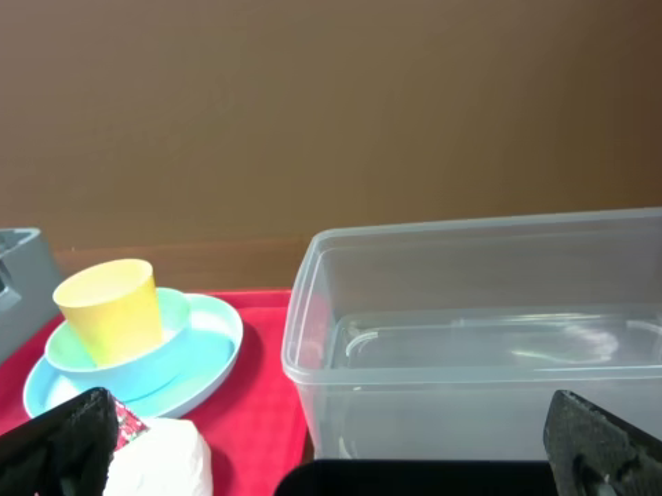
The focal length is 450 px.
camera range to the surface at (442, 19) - 507 millimeters
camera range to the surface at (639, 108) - 526 millimeters
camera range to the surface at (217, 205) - 640 millimeters
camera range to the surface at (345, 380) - 226 millimeters
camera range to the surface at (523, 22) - 500 millimeters
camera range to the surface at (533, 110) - 540 millimeters
